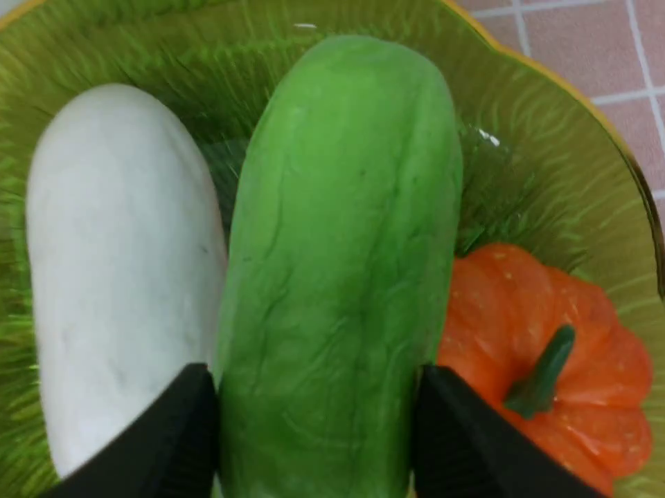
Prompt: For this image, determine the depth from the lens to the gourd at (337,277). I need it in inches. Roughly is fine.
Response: roughly 4 in

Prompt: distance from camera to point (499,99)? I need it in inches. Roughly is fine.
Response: roughly 8 in

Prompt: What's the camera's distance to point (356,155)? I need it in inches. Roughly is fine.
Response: roughly 4 in

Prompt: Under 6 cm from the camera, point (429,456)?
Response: no

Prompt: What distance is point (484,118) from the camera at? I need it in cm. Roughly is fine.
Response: roughly 21 cm

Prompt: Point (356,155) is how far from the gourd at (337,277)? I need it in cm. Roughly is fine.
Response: roughly 2 cm

